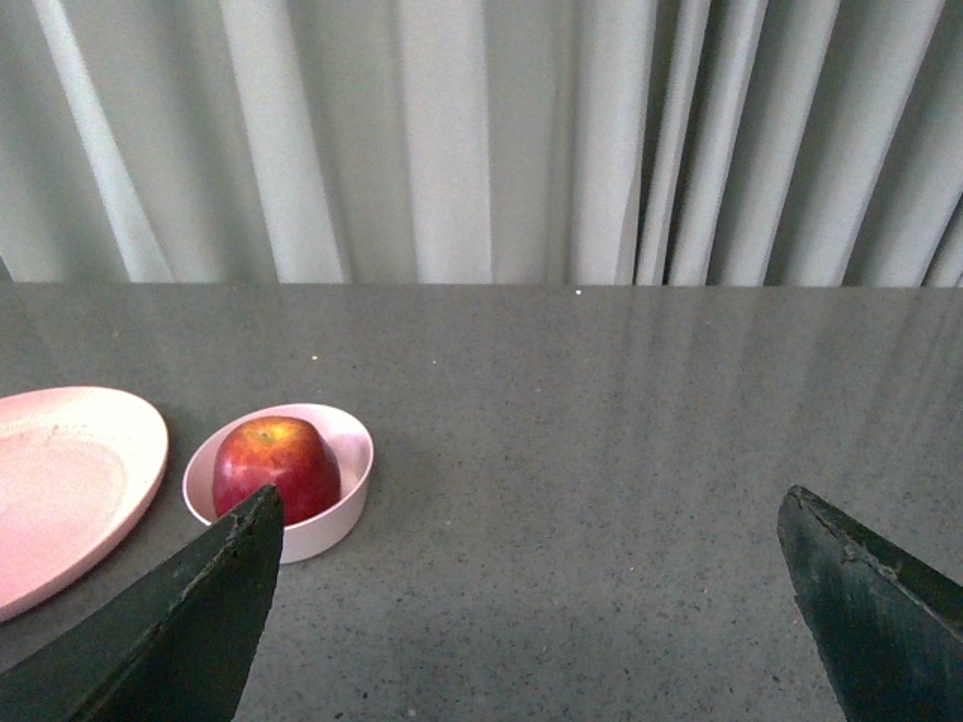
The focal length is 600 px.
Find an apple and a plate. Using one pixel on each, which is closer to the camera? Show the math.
Apple: pixel (282, 452), depth ≈ 36.0 cm
Plate: pixel (82, 447), depth ≈ 46.0 cm
Compare the depths: 36.0 < 46.0
Answer: apple
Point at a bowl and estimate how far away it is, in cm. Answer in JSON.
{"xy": [309, 537], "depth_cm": 36.3}
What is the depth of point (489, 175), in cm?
62.9
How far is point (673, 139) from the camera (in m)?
0.595
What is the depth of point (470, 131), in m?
0.609
